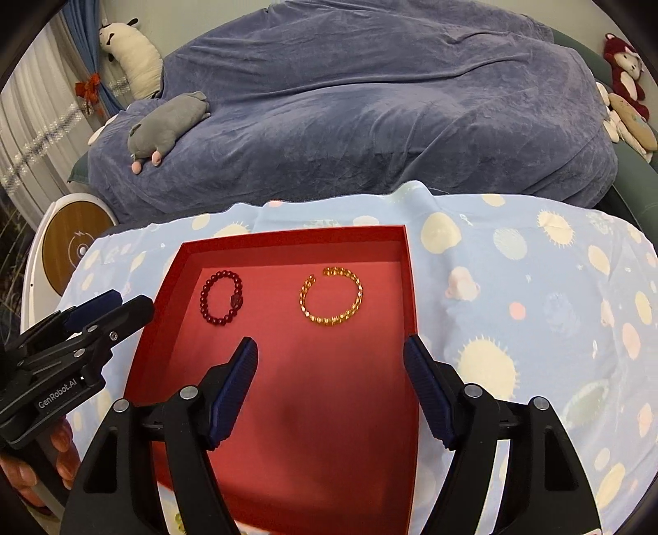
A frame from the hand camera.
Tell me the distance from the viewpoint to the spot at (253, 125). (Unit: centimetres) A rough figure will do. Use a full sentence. The distance from the camera to the spot at (253, 125) is 70 cm.
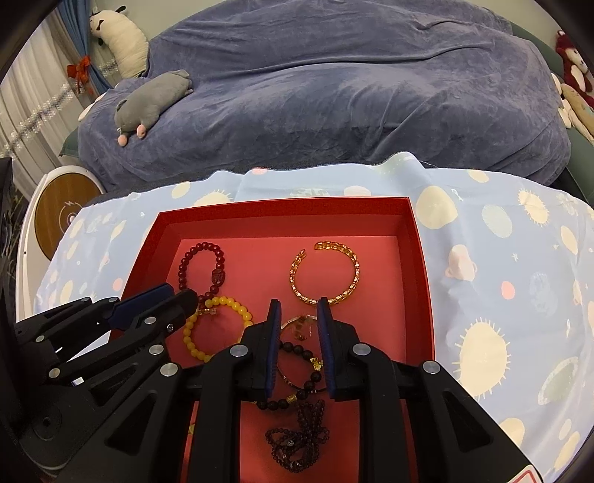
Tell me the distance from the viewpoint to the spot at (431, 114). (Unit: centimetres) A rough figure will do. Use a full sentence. The distance from the camera to the spot at (431, 114) is 50 cm.
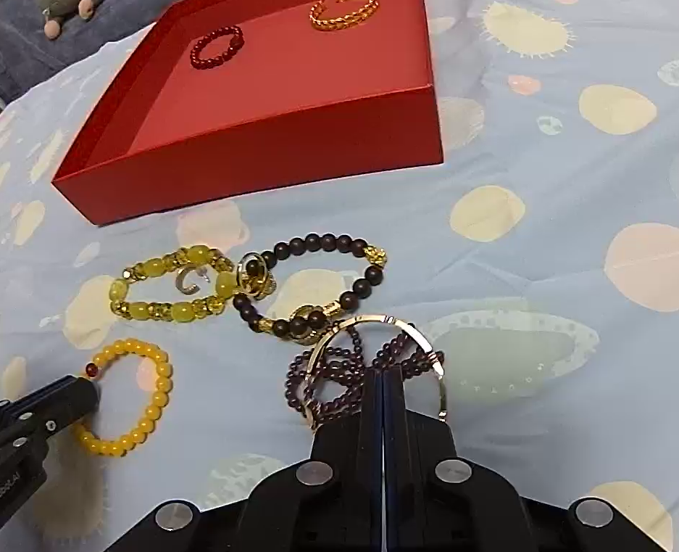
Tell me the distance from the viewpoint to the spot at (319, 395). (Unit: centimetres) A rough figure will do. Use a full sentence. The distance from the camera to the spot at (319, 395) is 18 cm.
